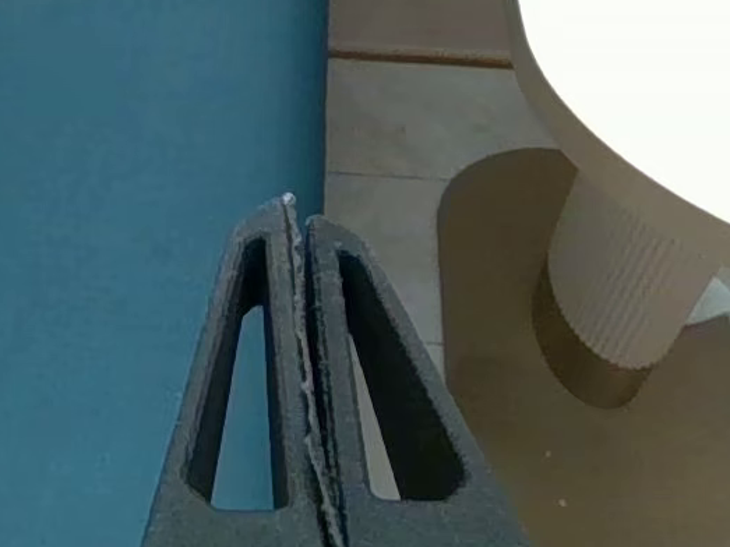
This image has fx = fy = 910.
depth from camera for the point at (50, 222)
Report lengths in cm.
74.4 cm

Is the point at (673, 493) further back in the scene than the point at (476, 150)? Reply YES or NO.
NO

I'm trying to figure out if the point at (554, 211) or the point at (591, 289) is closer to the camera. Which?
The point at (591, 289)

How much distance separates the camera from the point at (586, 458)? Report lengths in cm.
118.7 cm

distance from camera to the point at (123, 281)? Report lengths in cm.
71.1 cm

